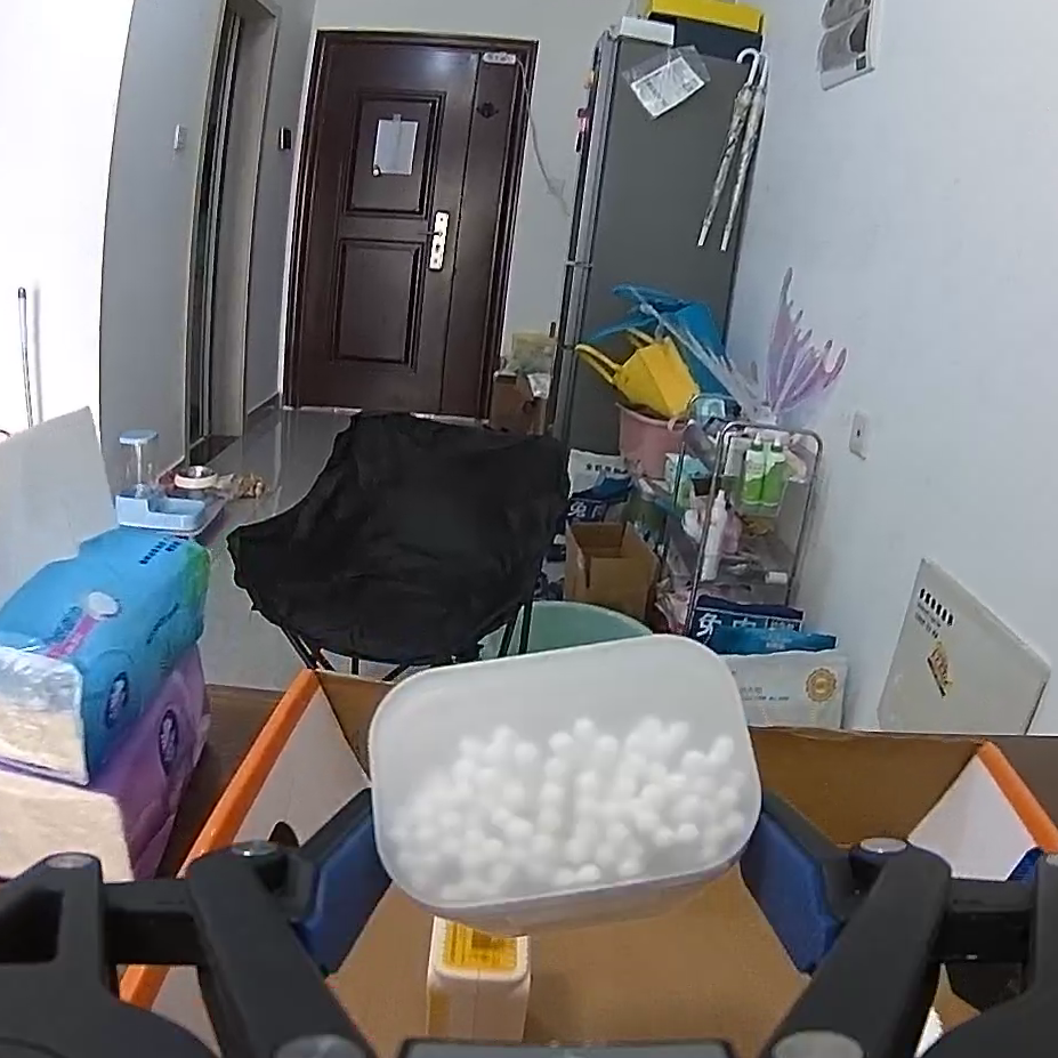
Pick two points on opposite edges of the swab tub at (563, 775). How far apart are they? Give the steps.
True size ≈ 5.9 cm
Opposite edges: (374, 823), (753, 749)
Size in the image = √((753 - 374)² + (823 - 749)²) = 386 px
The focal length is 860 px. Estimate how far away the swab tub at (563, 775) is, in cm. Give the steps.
Distance from the camera = focal length · true size / size in the image = 860 · 5.9 / 386 = 13.1 cm
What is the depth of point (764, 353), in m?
2.343
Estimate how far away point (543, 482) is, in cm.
153.7
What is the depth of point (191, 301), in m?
2.934
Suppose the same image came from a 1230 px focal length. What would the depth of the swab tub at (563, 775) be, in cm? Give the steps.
Distance from the camera = focal length · true size / size in the image = 1230 · 5.9 / 386 = 18.8 cm
